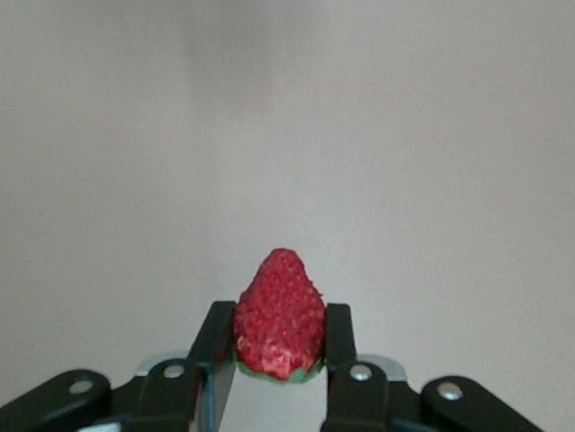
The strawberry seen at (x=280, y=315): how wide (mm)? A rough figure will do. About 26 mm.
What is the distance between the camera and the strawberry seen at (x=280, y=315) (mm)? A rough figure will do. About 140 mm.
